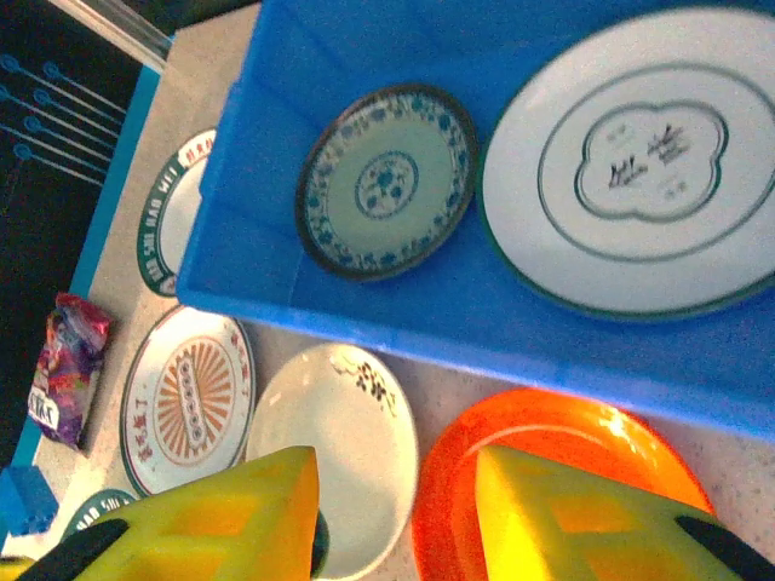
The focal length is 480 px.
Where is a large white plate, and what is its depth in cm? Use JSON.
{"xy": [630, 157], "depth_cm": 26.1}
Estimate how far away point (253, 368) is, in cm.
37.1
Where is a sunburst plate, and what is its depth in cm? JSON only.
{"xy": [188, 400], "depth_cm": 42.2}
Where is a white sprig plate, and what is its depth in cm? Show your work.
Position in the image: (351, 436)
Edges: (289, 362), (393, 546)
Size in the image = √((393 − 289)² + (546 − 362)²) = 211 px
Real size ≈ 14.5 cm
Distance = focal length × real size / size in the image = 480 × 14.5 / 211 = 33.0 cm
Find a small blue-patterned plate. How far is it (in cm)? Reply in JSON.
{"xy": [388, 182], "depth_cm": 35.0}
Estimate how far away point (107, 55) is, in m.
0.63
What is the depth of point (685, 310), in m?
0.22
